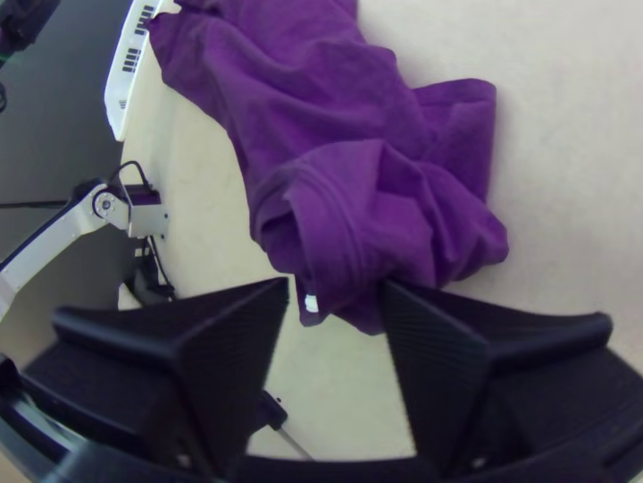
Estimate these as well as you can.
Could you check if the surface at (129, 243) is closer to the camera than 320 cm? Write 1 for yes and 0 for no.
1
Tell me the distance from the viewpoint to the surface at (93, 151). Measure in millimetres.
approx. 1305 mm
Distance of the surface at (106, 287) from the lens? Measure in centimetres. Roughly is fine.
approx. 201 cm
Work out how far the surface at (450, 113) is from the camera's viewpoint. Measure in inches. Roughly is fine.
approx. 6 in
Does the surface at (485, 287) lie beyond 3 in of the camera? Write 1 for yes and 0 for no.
1
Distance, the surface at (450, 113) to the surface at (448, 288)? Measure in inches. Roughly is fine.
approx. 4 in
